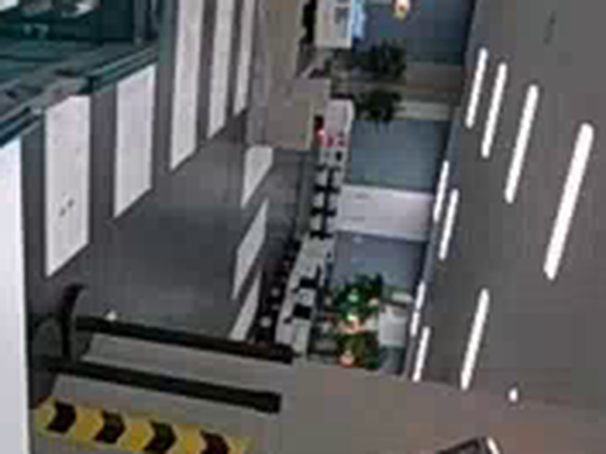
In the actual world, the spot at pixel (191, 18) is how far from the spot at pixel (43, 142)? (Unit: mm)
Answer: Looks like 1965 mm.
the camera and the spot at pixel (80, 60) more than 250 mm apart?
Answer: yes
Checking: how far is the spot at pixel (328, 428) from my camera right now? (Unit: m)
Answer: 2.872 m or so.
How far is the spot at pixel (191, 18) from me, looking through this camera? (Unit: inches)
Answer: 164.3 in or so.
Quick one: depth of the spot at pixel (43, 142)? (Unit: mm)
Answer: It's 2424 mm away.
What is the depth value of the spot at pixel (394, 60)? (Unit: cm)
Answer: Roughly 1444.3 cm.
